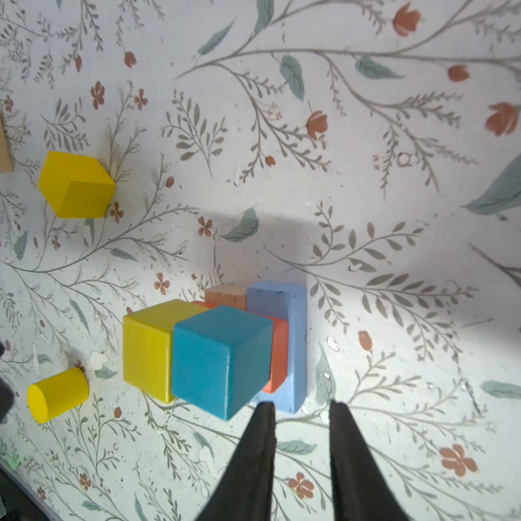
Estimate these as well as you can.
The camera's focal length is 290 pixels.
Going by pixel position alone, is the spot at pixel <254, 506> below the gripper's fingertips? Yes.
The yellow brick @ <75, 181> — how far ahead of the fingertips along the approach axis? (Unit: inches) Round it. 5 inches.
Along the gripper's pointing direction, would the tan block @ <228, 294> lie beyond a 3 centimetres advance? Yes.
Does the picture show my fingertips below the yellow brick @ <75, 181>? Yes.
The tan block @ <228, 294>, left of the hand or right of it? Left.
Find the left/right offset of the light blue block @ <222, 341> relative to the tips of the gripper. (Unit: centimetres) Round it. Left: 3 centimetres.
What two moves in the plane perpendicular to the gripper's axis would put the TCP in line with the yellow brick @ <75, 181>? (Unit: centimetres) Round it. Left: 14 centimetres, up: 4 centimetres.
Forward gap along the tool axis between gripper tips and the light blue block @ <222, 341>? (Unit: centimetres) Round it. 2 centimetres.
